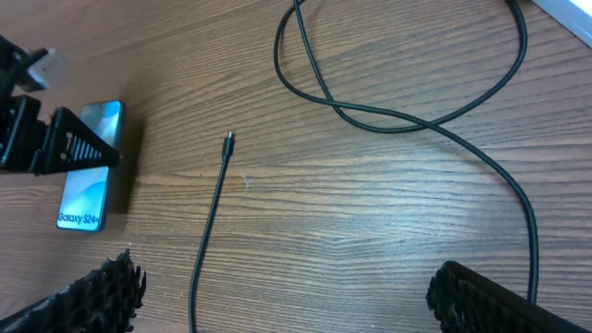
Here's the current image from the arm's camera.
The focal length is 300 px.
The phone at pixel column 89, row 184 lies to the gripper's left.
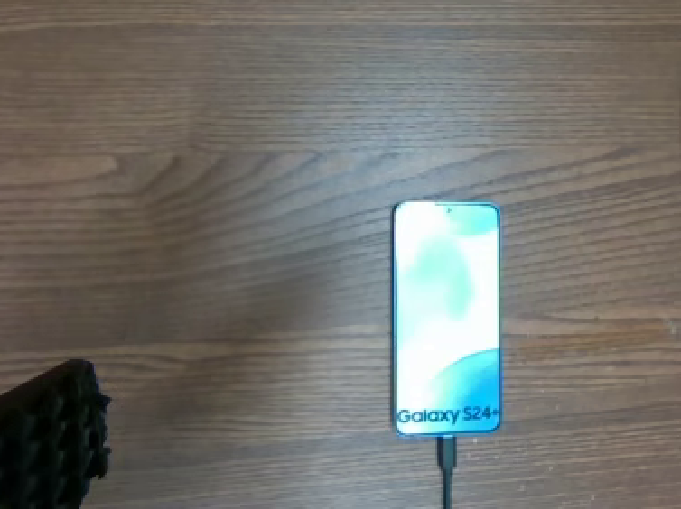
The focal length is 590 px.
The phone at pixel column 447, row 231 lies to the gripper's right.
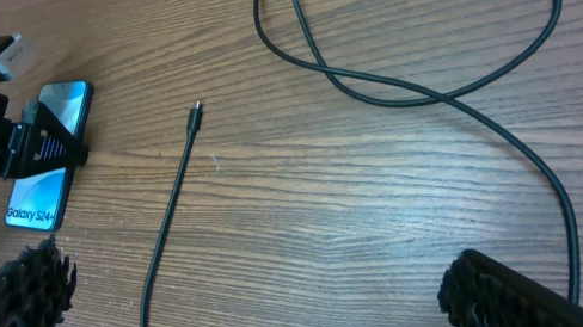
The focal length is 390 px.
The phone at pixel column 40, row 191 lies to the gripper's left.
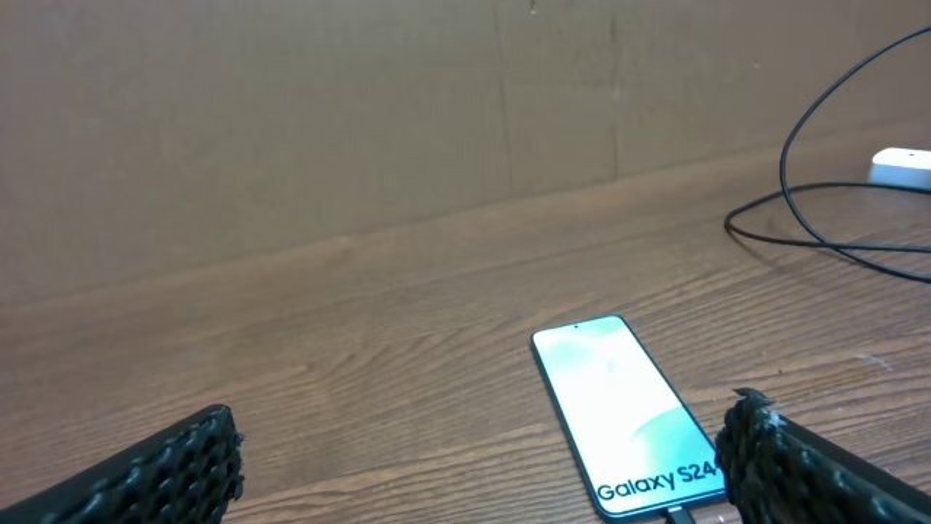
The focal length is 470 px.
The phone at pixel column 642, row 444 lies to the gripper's right.
